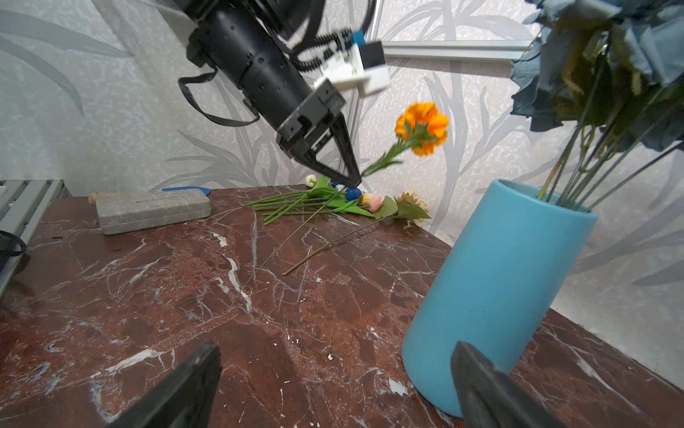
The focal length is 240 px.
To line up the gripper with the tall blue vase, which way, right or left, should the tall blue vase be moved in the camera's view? left
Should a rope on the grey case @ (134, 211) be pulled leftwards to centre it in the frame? no
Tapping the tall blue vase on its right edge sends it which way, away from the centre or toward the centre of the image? toward the centre
